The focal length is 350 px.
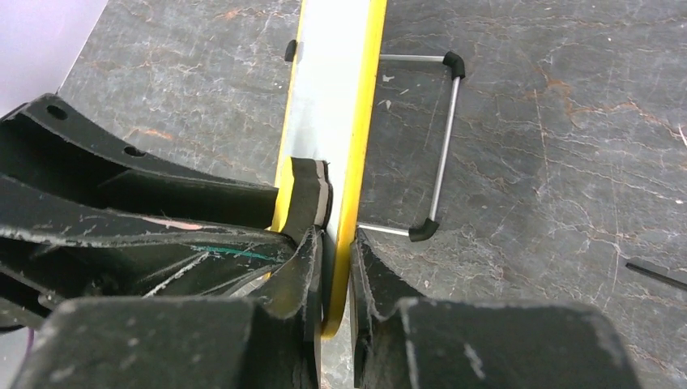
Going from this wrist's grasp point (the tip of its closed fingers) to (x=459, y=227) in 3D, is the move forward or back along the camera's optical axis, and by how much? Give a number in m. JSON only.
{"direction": "forward", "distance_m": 0.123}

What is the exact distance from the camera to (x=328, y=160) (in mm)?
151

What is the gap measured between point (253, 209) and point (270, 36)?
285 mm

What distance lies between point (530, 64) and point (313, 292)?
0.887 feet

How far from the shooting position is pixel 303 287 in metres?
0.085

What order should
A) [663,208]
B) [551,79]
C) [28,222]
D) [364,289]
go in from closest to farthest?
[364,289] < [28,222] < [663,208] < [551,79]

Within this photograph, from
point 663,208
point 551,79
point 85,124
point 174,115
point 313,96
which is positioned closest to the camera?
point 85,124

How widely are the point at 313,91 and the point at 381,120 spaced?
124mm

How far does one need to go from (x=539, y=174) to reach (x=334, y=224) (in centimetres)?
19.5

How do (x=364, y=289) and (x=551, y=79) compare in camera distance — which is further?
(x=551, y=79)

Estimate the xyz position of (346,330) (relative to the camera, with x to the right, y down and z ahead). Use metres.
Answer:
(0.004, 0.114, 0.297)

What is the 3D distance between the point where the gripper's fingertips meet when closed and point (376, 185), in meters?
0.162

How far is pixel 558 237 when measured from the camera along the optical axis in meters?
0.244

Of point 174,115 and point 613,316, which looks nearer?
point 613,316

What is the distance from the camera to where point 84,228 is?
4.84 inches

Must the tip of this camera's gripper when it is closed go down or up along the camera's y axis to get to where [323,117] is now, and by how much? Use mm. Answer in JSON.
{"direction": "up", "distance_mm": 55}

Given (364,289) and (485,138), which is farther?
(485,138)

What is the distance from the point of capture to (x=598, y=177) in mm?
240

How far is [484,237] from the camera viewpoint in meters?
0.264

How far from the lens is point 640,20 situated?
244 millimetres

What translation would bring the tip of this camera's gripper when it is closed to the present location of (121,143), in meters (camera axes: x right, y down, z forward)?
(-0.100, -0.041, 0.012)

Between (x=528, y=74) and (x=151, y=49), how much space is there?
467 millimetres

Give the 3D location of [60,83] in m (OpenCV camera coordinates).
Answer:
(-0.464, -0.184, 0.572)

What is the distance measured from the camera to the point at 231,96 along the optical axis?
15.66 inches

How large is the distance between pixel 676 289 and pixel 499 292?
100 mm

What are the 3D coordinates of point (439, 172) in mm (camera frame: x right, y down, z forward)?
(80, -19, 285)

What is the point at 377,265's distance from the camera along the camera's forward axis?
0.099m
